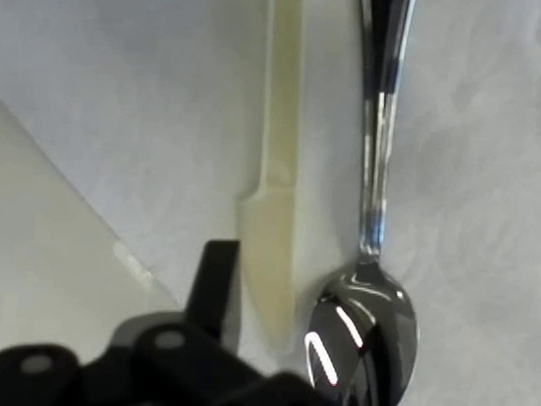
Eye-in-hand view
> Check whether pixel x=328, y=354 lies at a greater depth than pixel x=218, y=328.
yes
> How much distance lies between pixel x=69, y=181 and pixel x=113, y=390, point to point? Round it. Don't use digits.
twelve centimetres
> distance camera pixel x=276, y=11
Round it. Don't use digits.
eighteen centimetres
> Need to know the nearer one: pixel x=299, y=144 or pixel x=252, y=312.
pixel x=299, y=144
